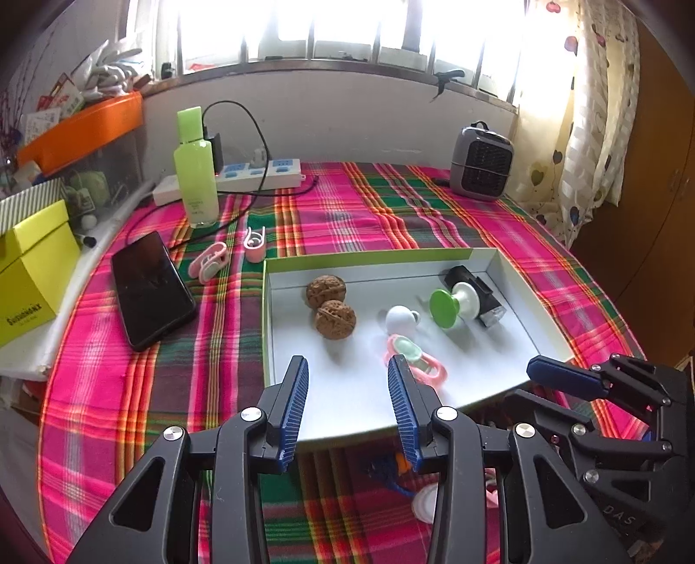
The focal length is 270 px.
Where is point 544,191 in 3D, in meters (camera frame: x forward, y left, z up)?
(0.592, -0.584, 0.305)

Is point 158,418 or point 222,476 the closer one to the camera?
point 222,476

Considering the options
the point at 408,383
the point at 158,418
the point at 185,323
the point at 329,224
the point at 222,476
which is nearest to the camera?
the point at 222,476

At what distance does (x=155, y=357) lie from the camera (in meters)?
0.175

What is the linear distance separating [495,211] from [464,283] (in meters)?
0.297

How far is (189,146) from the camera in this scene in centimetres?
23.0

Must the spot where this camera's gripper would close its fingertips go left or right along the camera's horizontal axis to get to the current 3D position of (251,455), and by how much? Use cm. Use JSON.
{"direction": "left", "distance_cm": 2.7}

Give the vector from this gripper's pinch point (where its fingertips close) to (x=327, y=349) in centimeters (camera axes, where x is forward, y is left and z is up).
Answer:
(6.9, 1.5, -0.6)

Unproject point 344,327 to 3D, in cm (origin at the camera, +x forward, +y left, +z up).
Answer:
(19.3, 0.2, -2.4)

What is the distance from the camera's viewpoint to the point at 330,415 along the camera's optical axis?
164mm

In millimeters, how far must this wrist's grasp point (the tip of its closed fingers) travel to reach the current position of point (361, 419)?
59

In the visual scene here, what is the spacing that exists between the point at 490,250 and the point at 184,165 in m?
0.357

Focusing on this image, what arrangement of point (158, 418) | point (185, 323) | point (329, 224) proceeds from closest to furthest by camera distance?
point (158, 418), point (185, 323), point (329, 224)

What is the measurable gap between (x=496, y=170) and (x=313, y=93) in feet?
1.299

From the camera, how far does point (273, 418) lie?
7.7cm

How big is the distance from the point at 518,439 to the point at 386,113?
0.635 meters

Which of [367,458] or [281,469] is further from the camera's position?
[367,458]

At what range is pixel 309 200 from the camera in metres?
0.355

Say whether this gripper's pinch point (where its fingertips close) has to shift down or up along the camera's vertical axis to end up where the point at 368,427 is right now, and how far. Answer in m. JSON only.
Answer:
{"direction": "down", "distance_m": 0.052}

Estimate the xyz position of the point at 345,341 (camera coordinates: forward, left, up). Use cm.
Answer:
(20.5, 0.2, -3.6)

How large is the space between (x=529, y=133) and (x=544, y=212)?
0.240 m

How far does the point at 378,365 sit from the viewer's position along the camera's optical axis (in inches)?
7.59

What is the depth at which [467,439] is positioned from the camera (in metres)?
0.064

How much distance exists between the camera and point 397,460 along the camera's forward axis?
0.429 feet

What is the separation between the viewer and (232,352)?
18.8 cm

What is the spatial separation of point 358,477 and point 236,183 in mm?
403

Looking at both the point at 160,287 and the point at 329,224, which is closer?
the point at 160,287
